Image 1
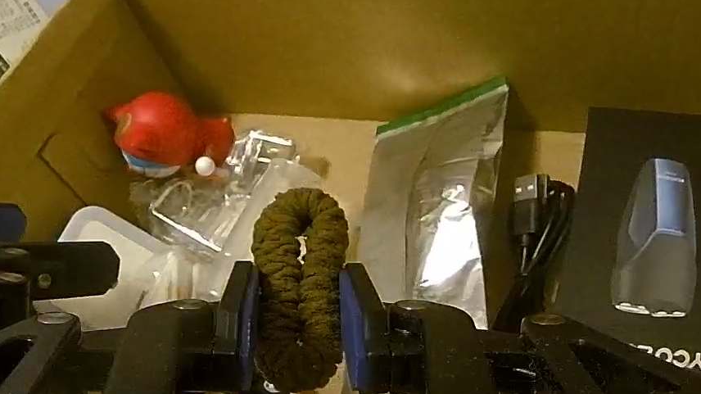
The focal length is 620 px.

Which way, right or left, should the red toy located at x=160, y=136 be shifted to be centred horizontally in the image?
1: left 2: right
2
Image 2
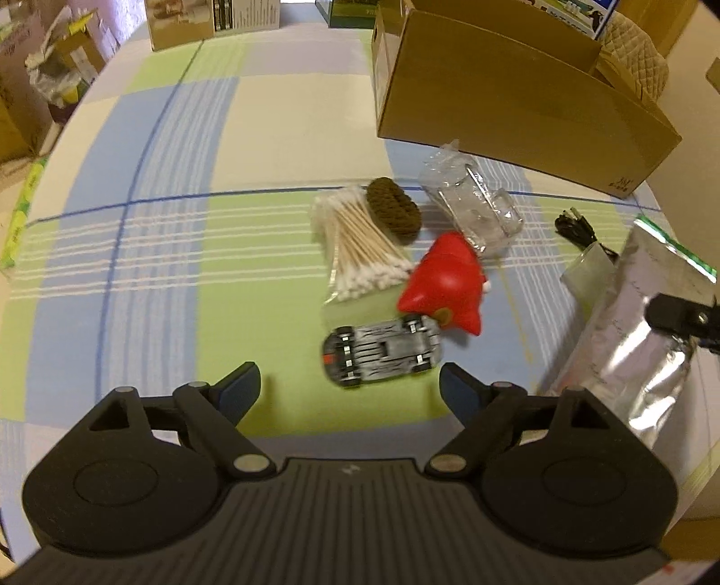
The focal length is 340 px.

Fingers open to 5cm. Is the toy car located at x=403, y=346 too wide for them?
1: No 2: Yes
1
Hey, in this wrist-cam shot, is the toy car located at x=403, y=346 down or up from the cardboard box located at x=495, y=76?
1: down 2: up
1
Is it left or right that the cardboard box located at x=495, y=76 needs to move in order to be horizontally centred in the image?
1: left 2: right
1
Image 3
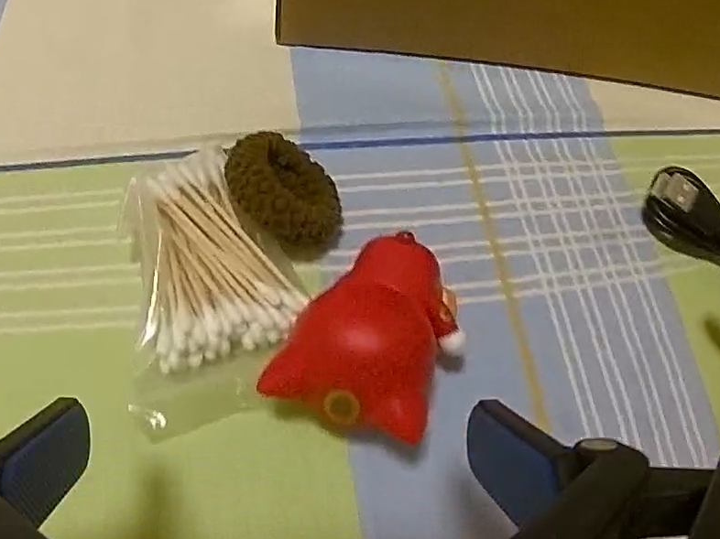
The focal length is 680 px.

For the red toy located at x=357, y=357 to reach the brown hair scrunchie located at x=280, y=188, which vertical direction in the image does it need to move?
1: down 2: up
2
